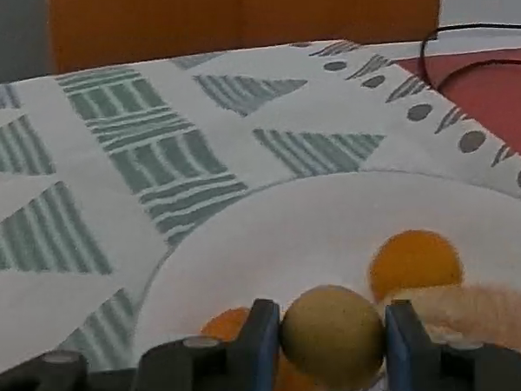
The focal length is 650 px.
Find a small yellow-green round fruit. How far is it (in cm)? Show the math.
Position in the image: (330, 333)
Edge pixels: (305, 374), (366, 300)
Span in pixels = √((366 - 305)² + (374 - 300)²) = 96 px
Physical span ≈ 2.1 cm
Distance = focal length · physical span / span in pixels = 650 · 2.1 / 96 = 14.2 cm
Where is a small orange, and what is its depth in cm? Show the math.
Position in the image: (417, 258)
Edge pixels: (369, 272), (456, 251)
Span in pixels = √((456 - 369)² + (272 - 251)²) = 89 px
Physical span ≈ 3.6 cm
Distance = focal length · physical span / span in pixels = 650 · 3.6 / 89 = 26.3 cm
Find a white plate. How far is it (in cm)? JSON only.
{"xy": [286, 239], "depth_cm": 26.1}
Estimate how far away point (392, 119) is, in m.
0.412
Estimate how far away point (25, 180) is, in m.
0.306
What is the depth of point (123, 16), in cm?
59.8
